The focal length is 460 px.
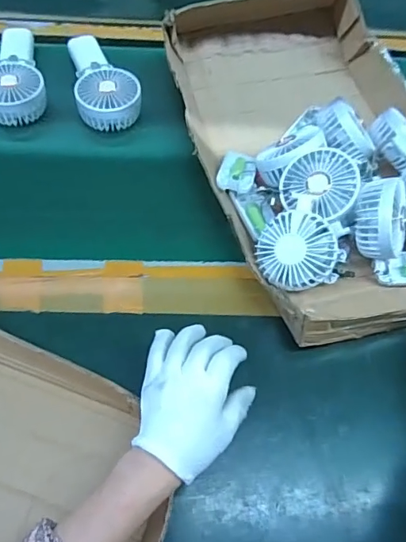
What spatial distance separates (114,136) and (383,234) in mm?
396

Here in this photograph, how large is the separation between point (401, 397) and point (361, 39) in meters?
0.54

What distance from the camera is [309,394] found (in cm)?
49.2

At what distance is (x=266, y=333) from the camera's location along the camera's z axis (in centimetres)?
52.3

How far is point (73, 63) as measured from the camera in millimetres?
712

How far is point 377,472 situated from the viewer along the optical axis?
1.481 ft

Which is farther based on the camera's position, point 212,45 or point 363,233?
point 212,45

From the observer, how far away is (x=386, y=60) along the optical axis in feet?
2.32

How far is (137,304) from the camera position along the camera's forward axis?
52.4 centimetres

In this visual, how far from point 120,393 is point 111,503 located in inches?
4.20

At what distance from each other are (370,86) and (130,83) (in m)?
0.36

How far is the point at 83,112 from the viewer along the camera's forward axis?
2.105 feet

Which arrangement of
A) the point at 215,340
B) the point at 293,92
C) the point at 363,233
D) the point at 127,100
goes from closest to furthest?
the point at 215,340, the point at 363,233, the point at 127,100, the point at 293,92

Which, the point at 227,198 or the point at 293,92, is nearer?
the point at 227,198

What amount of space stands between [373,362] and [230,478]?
21.3 centimetres

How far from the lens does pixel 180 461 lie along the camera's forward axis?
13.91 inches

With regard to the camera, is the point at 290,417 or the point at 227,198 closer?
the point at 290,417

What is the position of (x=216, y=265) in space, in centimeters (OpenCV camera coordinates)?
(1.6, -0.4, 55.2)

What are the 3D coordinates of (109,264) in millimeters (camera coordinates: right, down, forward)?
(-112, -5, 549)

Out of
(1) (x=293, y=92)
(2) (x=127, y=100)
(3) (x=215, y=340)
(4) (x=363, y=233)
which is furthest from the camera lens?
(1) (x=293, y=92)

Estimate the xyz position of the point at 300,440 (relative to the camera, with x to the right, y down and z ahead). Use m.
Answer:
(0.102, 0.180, 0.464)

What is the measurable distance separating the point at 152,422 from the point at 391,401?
27.8cm

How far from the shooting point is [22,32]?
2.358 feet
